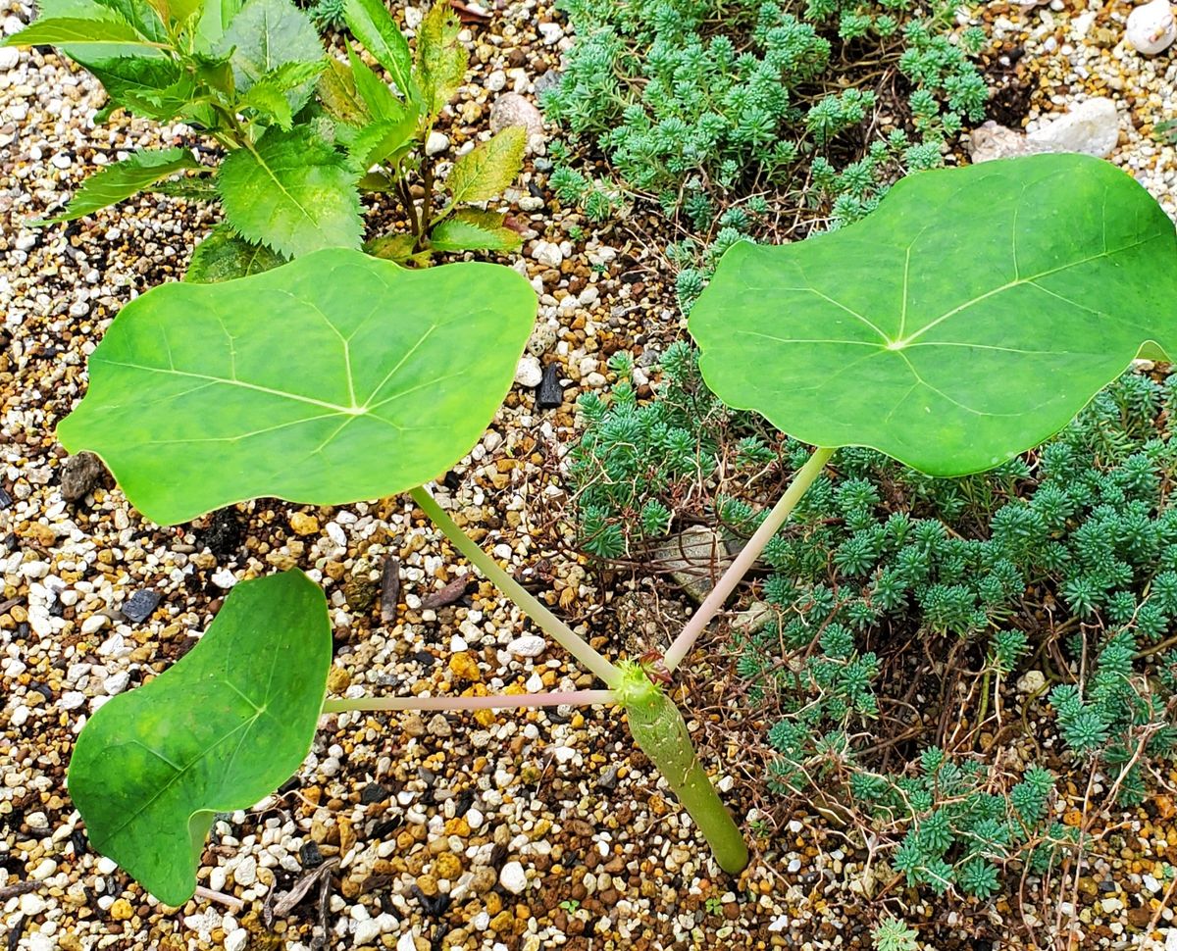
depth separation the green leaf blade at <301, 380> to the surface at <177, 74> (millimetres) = 93
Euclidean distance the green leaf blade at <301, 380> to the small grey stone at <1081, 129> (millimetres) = 286
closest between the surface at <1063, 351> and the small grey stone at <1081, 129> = surface at <1063, 351>
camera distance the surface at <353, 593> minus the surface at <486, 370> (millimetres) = 132
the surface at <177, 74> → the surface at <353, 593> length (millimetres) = 133
